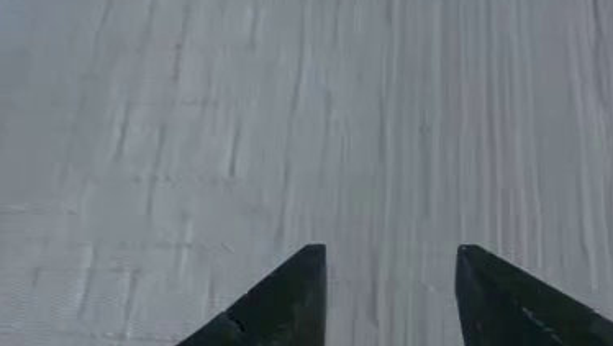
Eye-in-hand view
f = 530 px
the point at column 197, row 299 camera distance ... 176 millimetres
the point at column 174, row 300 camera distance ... 177 millimetres
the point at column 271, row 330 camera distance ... 69 millimetres
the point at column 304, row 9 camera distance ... 210 millimetres
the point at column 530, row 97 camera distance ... 178 millimetres
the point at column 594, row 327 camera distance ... 67 millimetres
